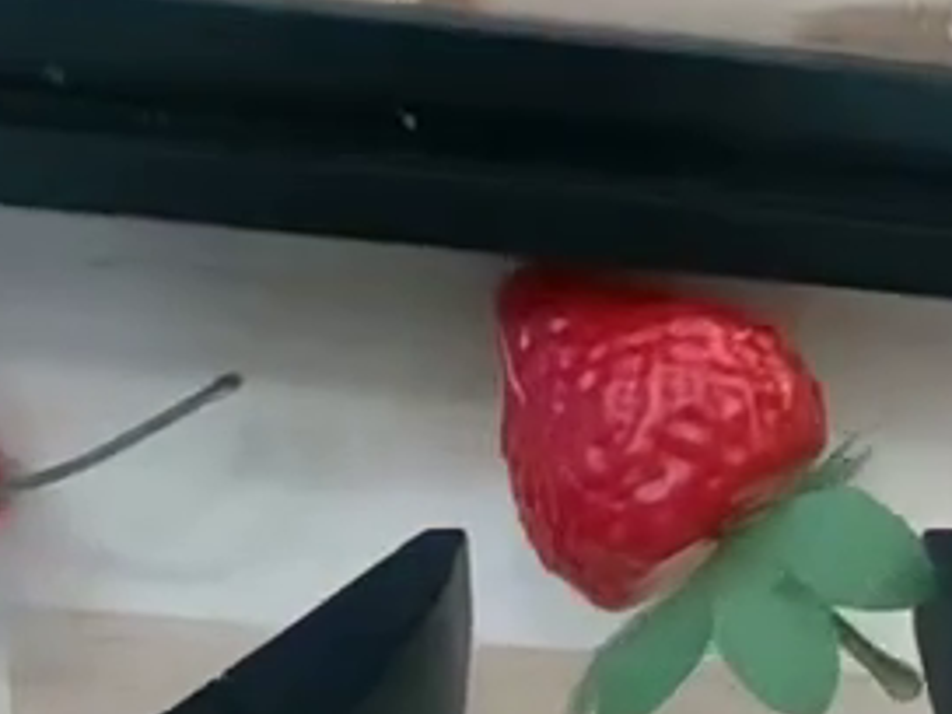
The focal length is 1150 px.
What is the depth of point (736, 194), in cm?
10.4
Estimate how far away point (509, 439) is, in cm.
11.2
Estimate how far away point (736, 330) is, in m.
0.105
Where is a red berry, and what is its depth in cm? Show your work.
Location: (663, 393)
Opposite edges: (516, 488), (737, 311)
Size in pixels = √((737 - 516)² + (488 - 311)²) = 283 px
True size ≈ 2.7 cm
Depth = focal length × true size / size in pixels = 1150 × 2.7 / 283 = 11.0 cm
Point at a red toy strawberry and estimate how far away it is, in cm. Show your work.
Location: (715, 533)
Opposite edges: (665, 293), (761, 698)
Size in pixels = √((761 - 665)² + (698 - 293)²) = 416 px
True size ≈ 3.8 cm
Depth = focal length × true size / size in pixels = 1150 × 3.8 / 416 = 10.5 cm
